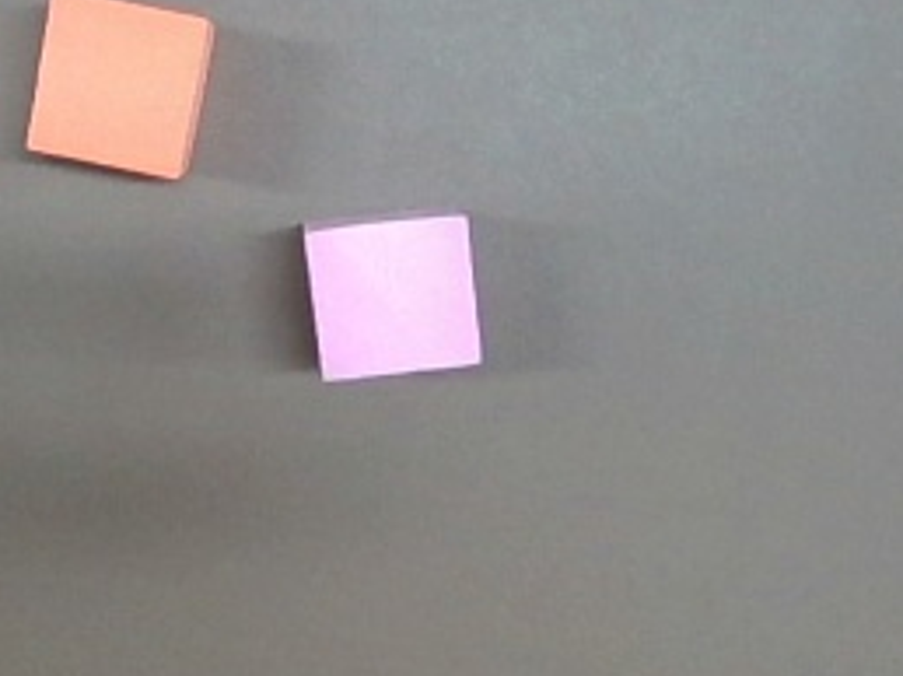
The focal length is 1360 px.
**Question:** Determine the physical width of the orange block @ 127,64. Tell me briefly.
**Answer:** The real width of the orange block @ 127,64 is roughly 0.061 m.

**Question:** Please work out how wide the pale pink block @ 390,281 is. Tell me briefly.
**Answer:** To fit around the pale pink block @ 390,281, the fingers should spread 0.062 m.

